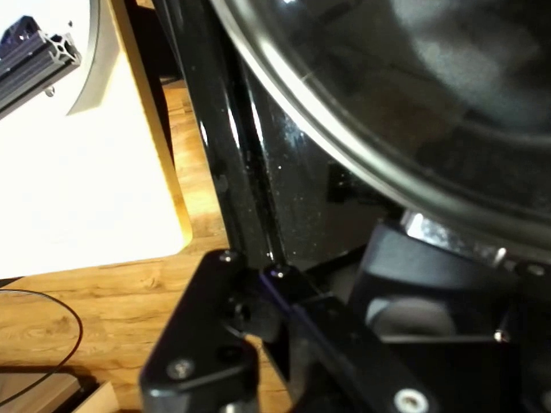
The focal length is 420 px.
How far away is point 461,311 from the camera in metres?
0.10

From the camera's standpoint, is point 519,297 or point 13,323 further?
point 13,323

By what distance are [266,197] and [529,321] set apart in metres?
0.14

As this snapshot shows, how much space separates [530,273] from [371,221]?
0.09 m

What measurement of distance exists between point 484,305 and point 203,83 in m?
0.15

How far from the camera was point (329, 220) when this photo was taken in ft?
0.67

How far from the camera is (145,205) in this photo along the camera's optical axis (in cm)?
37.0

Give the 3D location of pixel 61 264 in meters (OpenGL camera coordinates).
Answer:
(-0.202, -0.056, -0.419)

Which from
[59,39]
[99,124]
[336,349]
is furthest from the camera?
[99,124]

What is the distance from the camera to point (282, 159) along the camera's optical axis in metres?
0.20

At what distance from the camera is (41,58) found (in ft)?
1.08

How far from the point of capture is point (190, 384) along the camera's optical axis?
0.08 metres

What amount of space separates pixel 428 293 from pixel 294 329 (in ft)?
0.14

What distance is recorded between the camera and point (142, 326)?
62.29 inches

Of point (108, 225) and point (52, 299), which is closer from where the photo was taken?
point (108, 225)

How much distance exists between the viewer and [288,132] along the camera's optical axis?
0.650 feet

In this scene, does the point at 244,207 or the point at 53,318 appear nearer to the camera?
the point at 244,207

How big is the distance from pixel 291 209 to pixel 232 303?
104mm

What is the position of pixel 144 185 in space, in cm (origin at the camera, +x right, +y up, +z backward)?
(-11.0, 1.8, -36.6)

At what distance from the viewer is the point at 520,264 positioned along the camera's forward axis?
12.8 cm

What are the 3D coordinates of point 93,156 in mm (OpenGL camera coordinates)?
(-154, 42, -374)

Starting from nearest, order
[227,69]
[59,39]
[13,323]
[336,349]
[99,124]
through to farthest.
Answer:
[336,349], [227,69], [59,39], [99,124], [13,323]

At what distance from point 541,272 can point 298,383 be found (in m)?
0.08
